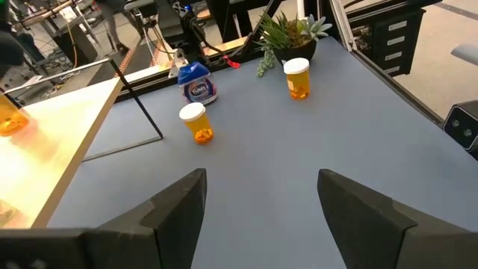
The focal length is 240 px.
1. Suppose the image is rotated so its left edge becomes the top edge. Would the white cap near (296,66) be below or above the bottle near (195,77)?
below
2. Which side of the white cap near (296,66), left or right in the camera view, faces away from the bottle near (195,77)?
right
